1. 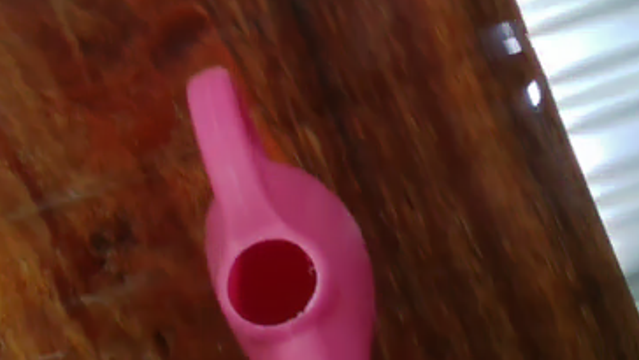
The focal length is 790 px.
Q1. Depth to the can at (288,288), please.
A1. 36.6 centimetres from the camera.

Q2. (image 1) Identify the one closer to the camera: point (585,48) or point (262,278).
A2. Looks like point (262,278).

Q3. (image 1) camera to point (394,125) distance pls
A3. The camera is 58.8 centimetres from point (394,125).

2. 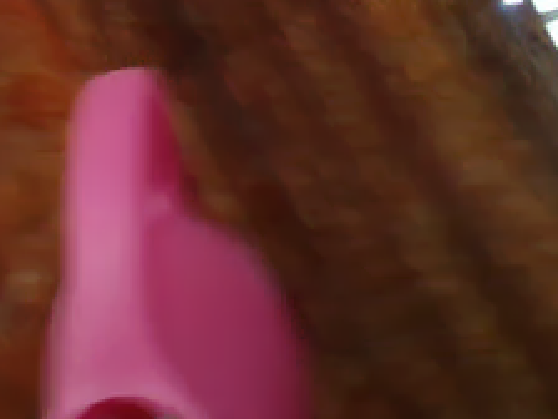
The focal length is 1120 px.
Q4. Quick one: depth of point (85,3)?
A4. The depth is 53.5 centimetres.

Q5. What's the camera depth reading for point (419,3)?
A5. Its depth is about 53.8 centimetres.

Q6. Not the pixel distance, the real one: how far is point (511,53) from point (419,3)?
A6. Looks like 4.8 centimetres.

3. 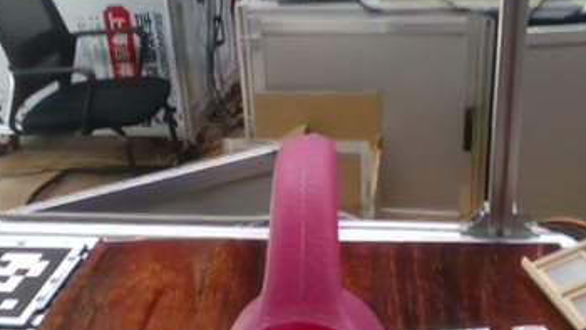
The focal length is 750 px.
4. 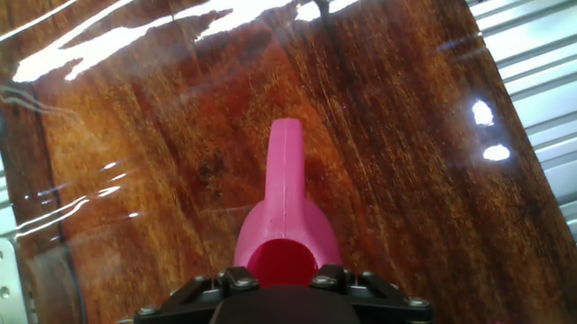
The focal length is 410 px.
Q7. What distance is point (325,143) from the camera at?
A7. About 46.9 centimetres.

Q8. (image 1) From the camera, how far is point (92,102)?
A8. The camera is 58.9 centimetres from point (92,102).

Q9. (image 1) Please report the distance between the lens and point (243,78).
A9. It's 59.1 centimetres away.

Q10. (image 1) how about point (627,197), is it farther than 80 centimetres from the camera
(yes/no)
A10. no

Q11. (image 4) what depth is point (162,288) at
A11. The camera is 47.6 centimetres from point (162,288).

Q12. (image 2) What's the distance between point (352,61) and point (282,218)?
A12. My estimate is 8.1 centimetres.

